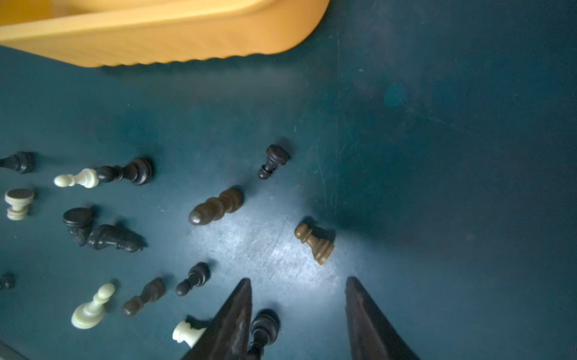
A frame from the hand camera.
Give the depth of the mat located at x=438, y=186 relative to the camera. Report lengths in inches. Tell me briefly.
Approximately 5.1 inches.

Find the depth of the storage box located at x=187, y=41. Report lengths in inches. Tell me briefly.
Approximately 4.4 inches.

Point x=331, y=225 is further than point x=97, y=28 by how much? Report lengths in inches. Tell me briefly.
Around 1.9 inches, I think.

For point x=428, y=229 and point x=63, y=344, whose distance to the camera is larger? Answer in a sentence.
Point x=63, y=344 is deeper.

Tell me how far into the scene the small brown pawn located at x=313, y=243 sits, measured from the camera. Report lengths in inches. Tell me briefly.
About 5.5 inches from the camera.

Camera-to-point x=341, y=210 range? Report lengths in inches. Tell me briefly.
Roughly 5.6 inches from the viewpoint.

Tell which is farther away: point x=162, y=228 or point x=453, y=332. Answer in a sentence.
Point x=162, y=228 is the farther one.

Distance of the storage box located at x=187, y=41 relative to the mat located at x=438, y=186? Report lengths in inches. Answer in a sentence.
I get 6.8 inches.

